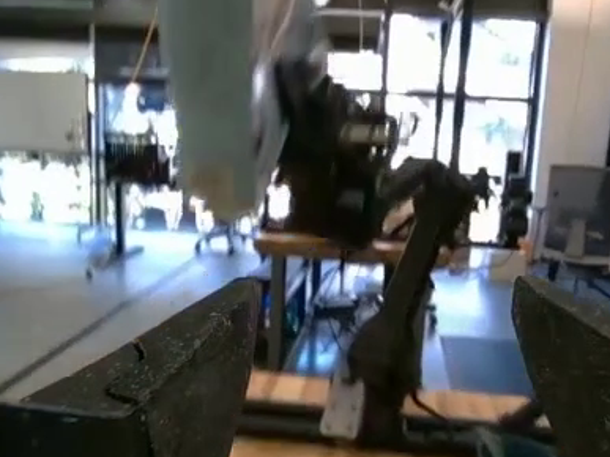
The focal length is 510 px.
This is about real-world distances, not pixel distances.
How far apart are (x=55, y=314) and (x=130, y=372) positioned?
12.689 feet

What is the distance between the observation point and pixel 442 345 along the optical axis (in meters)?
3.197

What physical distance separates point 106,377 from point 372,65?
16.485 feet

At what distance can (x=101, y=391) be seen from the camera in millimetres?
63

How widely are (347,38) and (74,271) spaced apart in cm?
320.7

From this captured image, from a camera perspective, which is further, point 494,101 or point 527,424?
point 494,101

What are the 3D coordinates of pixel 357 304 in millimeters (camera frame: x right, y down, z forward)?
(316, 455, 3066)

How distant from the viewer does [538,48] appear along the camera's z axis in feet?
14.387

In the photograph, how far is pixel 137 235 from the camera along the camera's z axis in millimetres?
5382

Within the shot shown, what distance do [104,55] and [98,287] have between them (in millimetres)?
2214

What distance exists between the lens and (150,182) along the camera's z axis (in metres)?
4.644

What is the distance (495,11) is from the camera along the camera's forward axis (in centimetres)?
450.0

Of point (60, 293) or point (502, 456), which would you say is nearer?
point (502, 456)

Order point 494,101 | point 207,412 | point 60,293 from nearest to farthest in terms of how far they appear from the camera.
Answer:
point 207,412 → point 60,293 → point 494,101

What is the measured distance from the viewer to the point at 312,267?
3.090 metres

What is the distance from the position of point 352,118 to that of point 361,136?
0.017 m

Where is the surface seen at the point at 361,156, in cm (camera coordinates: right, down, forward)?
(4.9, -6.1, 43.0)

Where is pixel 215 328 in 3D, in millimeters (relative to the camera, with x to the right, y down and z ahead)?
(-14, 16, 82)

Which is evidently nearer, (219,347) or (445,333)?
(219,347)

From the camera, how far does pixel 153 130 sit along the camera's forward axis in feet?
15.805

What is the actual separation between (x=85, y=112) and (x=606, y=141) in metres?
4.784

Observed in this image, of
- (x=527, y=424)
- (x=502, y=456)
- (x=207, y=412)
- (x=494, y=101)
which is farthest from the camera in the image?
(x=494, y=101)

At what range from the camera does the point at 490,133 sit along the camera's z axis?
456.6 cm
